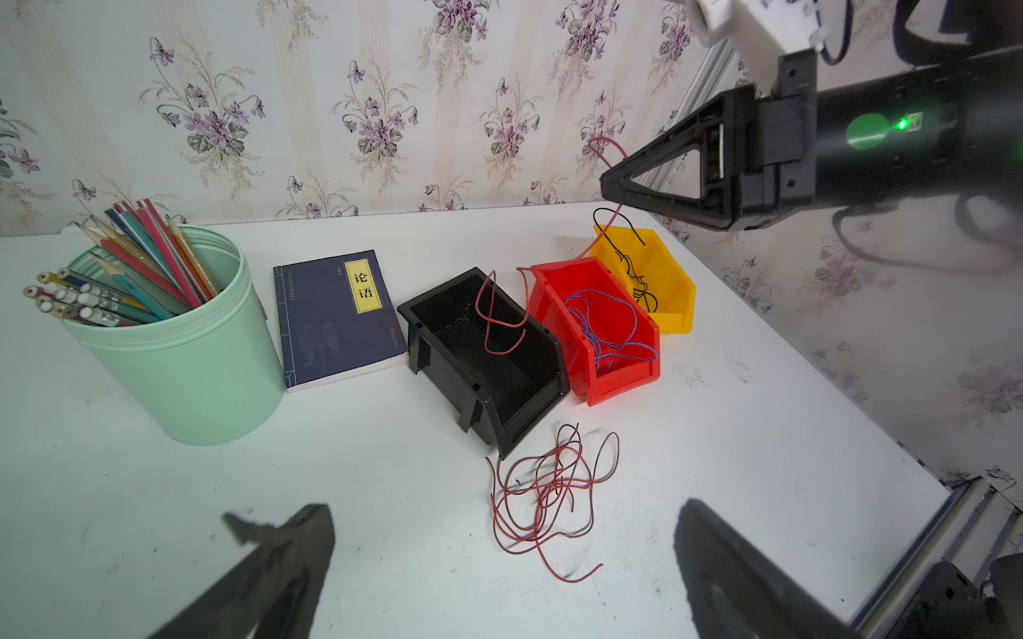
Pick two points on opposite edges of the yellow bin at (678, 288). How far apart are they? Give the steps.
Actual size ≈ 20.0 cm
Edges: (604, 224), (693, 320)
Apparent size = sqrt((693 - 604)^2 + (320 - 224)^2) = 131 px
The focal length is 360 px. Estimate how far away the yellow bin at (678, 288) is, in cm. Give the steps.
Depth = focal length * actual size / apparent size = 360 * 20.0 / 131 = 55.0 cm
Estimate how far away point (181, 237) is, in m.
0.286
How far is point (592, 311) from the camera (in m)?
0.549
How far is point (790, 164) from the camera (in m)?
0.168
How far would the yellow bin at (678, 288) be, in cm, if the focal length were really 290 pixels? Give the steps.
Depth = focal length * actual size / apparent size = 290 * 20.0 / 131 = 44.3 cm
